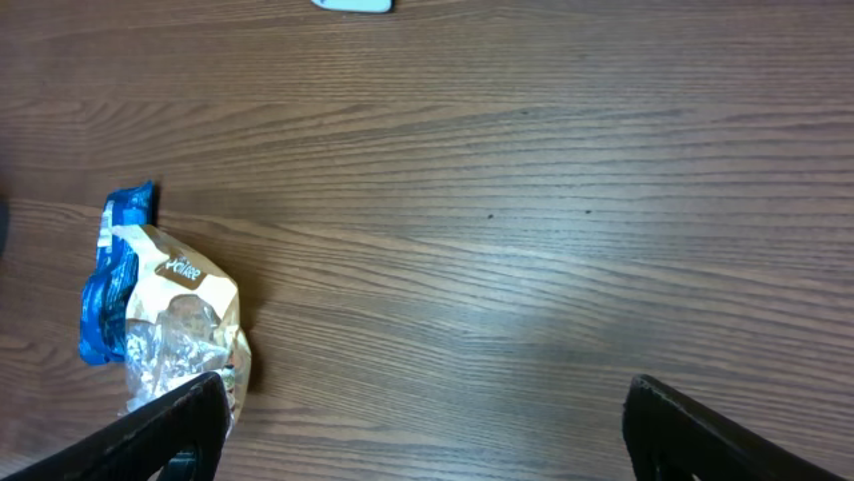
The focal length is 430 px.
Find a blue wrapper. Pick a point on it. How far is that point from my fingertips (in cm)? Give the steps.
Where the fingertips would meet: pixel (421, 397), depth ≈ 9.5 cm
Blue wrapper: pixel (108, 289), depth ≈ 42.1 cm
Ahead = object depth − fingertip depth = 42.1 − 9.5 = 32.6 cm
Right of the fingertips ≈ -30.8 cm
Down from the fingertips ≈ 1.5 cm
Distance = √(ahead² + right² + down²) = √(32.6² + (-30.8)² + 1.5²) = 44.9 cm
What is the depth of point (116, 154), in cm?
48.8
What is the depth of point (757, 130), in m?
0.319
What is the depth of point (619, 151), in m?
0.344
